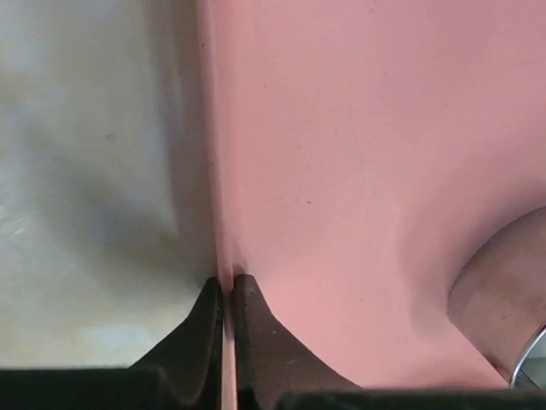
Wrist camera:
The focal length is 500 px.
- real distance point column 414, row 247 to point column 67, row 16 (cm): 12.8
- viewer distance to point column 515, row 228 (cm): 18.4
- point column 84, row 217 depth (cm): 11.9
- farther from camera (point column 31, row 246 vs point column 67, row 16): point column 31, row 246
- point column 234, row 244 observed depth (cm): 14.1
